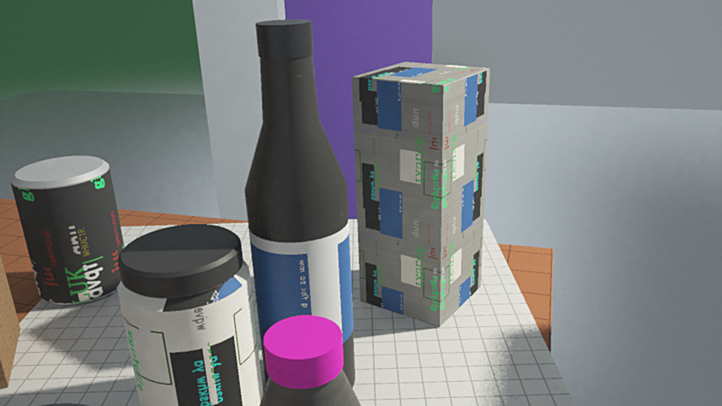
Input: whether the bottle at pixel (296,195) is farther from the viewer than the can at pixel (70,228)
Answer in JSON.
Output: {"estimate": false}
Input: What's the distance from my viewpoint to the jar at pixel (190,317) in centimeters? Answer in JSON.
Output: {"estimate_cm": 32.5}
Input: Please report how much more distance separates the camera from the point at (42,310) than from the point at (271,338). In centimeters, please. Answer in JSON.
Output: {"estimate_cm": 27.6}
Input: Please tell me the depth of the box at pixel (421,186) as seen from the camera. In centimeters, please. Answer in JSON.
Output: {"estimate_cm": 44.1}
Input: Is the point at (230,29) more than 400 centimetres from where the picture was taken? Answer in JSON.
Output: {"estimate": false}
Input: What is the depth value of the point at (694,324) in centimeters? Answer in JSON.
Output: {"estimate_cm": 194.2}
